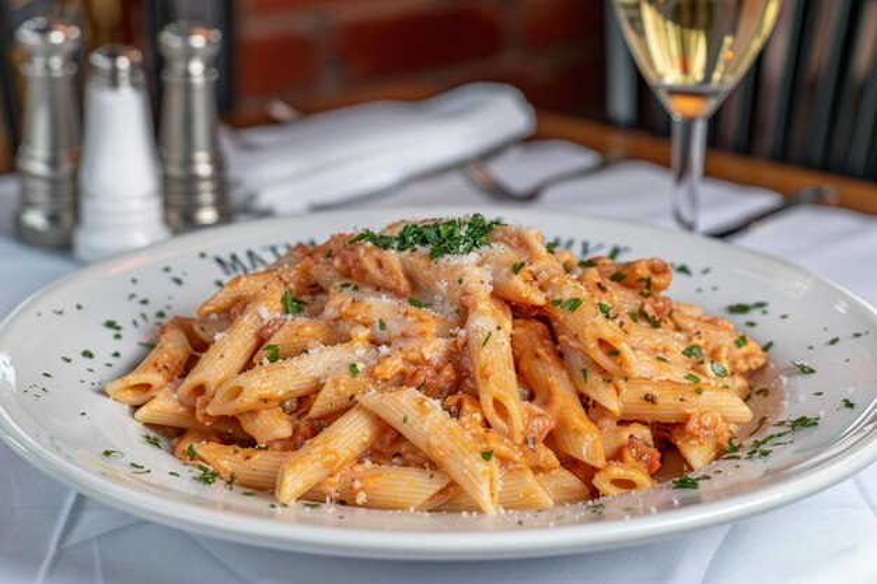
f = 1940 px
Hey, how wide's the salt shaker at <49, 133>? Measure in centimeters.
3

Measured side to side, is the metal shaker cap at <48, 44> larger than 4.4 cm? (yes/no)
no

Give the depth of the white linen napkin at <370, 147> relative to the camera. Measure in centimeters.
120

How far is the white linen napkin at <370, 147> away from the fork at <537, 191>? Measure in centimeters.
11

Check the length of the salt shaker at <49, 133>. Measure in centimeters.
13

